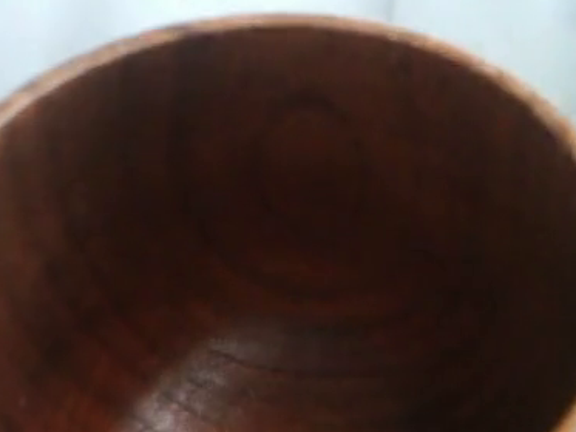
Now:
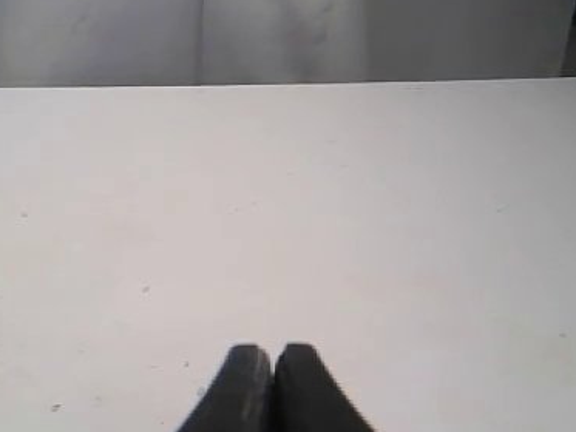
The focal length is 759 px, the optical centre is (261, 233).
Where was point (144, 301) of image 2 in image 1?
out of view
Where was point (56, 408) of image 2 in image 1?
out of view
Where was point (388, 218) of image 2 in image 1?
out of view
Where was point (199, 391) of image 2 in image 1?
out of view
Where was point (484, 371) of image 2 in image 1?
out of view
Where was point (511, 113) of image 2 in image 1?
out of view
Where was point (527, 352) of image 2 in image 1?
out of view
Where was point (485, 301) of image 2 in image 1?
out of view
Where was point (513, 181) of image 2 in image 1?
out of view
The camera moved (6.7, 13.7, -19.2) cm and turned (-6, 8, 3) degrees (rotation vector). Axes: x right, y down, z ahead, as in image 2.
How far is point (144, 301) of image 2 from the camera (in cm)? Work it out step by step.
Match in image 1: out of view, so can't triangulate
Depth ~ 42.4 cm
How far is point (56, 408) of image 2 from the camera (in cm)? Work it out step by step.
Match in image 1: out of view, so can't triangulate
Depth ~ 35.9 cm
